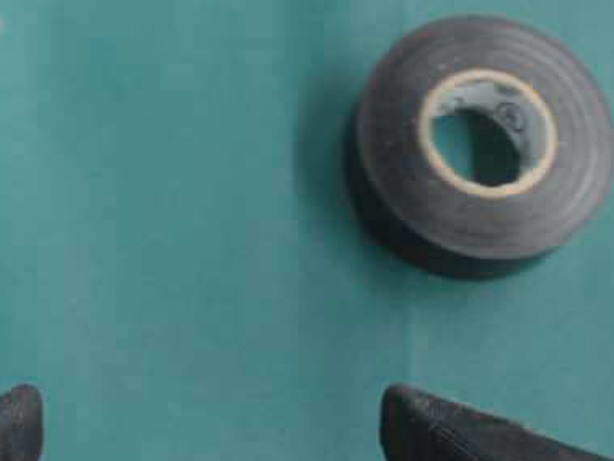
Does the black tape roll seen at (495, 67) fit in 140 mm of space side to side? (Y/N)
Y.
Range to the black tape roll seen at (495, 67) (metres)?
~0.28 m.
